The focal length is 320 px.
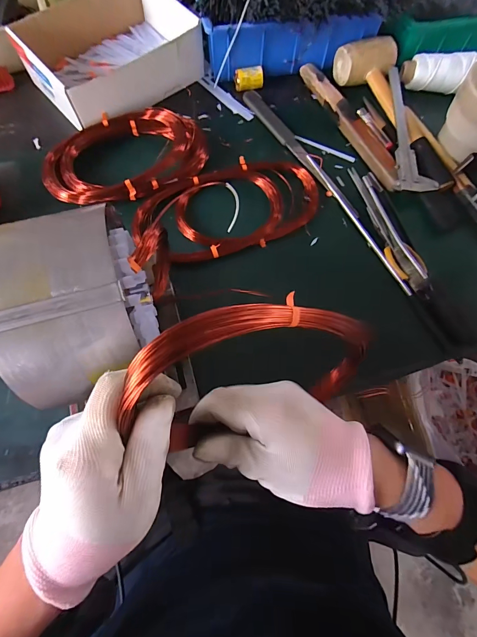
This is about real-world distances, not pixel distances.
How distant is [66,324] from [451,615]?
1.332 m

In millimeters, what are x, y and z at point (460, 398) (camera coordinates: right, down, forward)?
(627, 225, 895)

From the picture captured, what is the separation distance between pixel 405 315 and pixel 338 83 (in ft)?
1.359

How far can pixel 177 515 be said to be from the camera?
407 millimetres

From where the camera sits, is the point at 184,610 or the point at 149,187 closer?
the point at 184,610

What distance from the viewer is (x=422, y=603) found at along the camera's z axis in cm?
94.5

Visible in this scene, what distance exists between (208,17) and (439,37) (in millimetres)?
389

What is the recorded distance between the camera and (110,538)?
17.6 centimetres

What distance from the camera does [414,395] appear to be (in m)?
0.667

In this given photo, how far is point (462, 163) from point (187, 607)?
24.64 inches

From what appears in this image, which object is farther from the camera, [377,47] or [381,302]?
[377,47]

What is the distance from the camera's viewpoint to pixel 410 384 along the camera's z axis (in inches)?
26.64

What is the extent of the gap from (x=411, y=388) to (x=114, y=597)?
62.5 cm

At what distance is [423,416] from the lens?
659 millimetres

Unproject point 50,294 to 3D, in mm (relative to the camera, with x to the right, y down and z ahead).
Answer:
(-119, -15, 200)

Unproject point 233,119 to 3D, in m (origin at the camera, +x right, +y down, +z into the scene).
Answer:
(-0.009, -0.331, 0.529)

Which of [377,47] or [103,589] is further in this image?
[377,47]

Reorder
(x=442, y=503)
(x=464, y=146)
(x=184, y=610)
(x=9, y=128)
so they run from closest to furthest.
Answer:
(x=442, y=503) < (x=184, y=610) < (x=464, y=146) < (x=9, y=128)

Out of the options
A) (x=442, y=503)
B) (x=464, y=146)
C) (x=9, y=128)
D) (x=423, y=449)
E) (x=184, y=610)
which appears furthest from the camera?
(x=423, y=449)

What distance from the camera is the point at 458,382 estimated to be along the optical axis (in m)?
0.907

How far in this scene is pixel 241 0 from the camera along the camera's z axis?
46.6 cm

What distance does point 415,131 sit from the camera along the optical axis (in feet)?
1.603

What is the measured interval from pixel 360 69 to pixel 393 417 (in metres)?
0.694
